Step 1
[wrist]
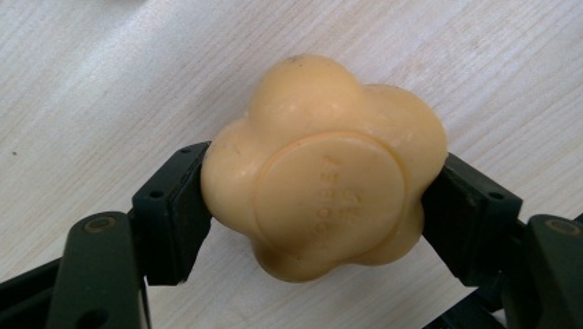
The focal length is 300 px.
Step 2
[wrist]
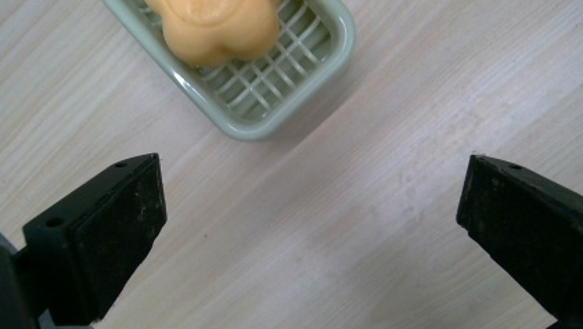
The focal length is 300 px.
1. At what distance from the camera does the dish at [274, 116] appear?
0.148 meters
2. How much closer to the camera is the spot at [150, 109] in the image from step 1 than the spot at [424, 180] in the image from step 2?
0.062 meters
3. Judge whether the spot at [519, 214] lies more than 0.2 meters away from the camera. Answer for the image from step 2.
no
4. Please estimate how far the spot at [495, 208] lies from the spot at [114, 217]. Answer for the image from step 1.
0.089 meters
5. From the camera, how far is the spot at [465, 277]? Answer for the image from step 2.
0.186 meters
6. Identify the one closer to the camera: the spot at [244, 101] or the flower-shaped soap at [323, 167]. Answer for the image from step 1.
the flower-shaped soap at [323, 167]
